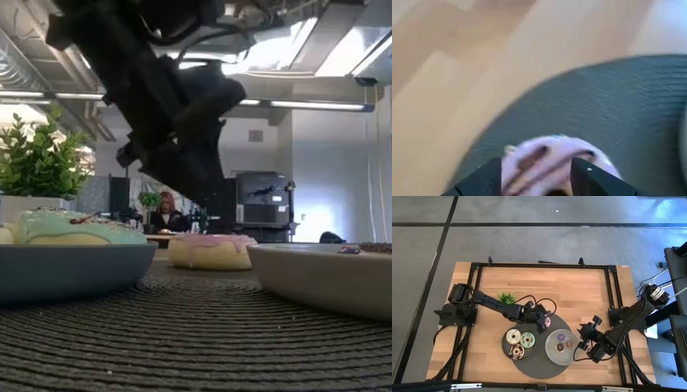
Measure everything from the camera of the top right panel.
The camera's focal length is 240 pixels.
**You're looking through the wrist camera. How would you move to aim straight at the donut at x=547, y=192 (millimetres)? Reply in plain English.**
Slide 15 mm to the right and 38 mm down.

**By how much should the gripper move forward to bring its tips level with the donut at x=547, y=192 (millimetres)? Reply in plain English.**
37 mm forward.

